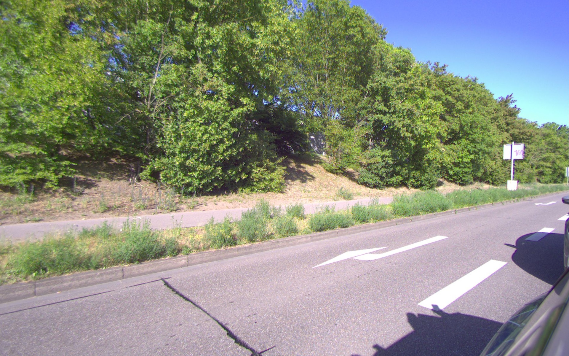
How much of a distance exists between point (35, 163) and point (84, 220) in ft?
8.79

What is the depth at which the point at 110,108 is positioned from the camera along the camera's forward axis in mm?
9978

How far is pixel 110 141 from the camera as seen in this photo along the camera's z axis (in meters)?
9.98

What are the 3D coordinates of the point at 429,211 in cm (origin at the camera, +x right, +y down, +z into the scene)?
(582, 137, 1147)

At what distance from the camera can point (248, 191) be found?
1207 centimetres

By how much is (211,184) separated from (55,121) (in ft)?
16.2

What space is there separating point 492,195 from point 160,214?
17.6 meters

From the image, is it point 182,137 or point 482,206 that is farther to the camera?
point 482,206

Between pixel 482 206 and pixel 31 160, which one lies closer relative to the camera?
pixel 31 160

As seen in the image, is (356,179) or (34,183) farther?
(356,179)

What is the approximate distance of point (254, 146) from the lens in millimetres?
13340

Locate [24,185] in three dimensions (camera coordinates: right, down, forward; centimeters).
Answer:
(-679, 28, 780)

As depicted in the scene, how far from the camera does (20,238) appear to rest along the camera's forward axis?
5.03 meters

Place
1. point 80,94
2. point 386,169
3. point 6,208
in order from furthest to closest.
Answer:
point 386,169 → point 80,94 → point 6,208

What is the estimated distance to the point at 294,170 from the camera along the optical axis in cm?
1659

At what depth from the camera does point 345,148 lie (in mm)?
17764

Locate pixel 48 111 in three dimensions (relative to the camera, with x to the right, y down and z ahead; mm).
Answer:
(-6161, -1620, 7801)

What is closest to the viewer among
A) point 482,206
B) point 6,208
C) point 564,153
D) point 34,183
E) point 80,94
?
point 6,208

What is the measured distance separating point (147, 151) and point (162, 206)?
14.6 feet

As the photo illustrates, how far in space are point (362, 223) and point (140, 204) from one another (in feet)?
21.6

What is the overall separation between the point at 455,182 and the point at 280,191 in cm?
2267

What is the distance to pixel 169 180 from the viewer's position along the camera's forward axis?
9.64 meters

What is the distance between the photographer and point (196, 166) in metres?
10.1
